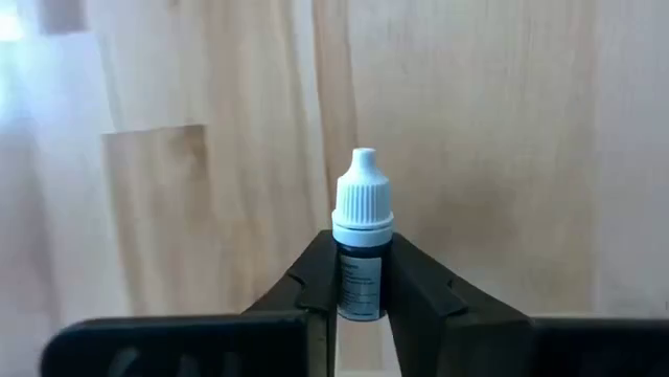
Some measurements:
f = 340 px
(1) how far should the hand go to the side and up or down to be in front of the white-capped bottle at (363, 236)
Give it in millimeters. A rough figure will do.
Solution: Left 3 mm and up 14 mm
